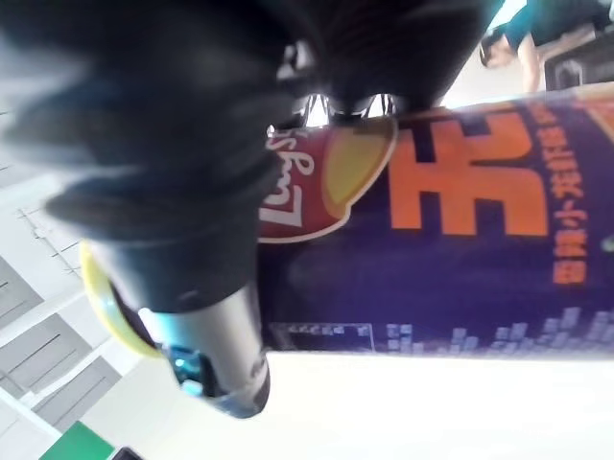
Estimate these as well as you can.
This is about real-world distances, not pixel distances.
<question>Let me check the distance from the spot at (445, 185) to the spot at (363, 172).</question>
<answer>2.0 cm</answer>
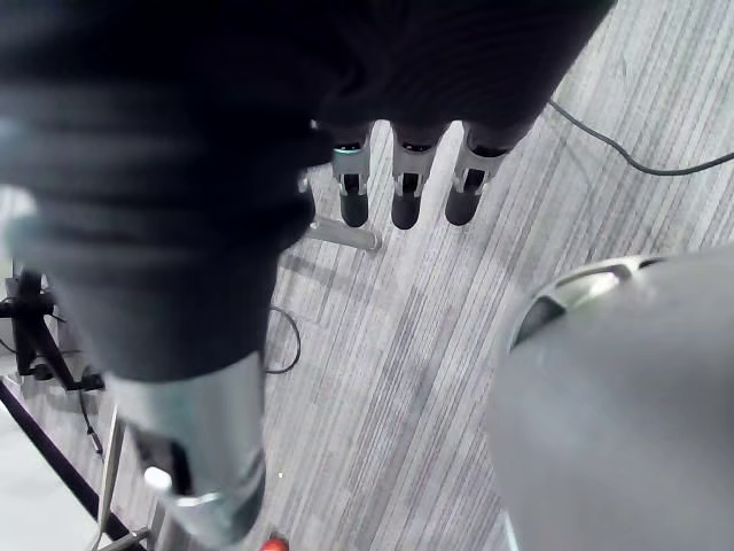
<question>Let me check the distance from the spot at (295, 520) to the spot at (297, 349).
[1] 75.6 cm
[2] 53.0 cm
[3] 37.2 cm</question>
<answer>3</answer>
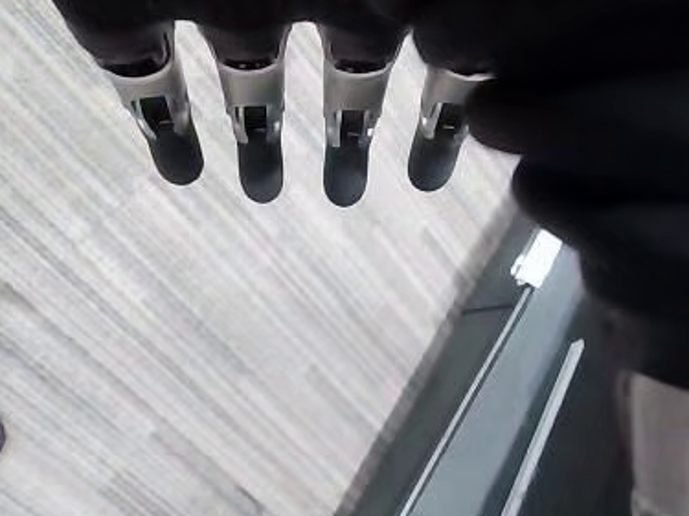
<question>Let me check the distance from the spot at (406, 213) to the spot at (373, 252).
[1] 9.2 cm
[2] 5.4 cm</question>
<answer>1</answer>
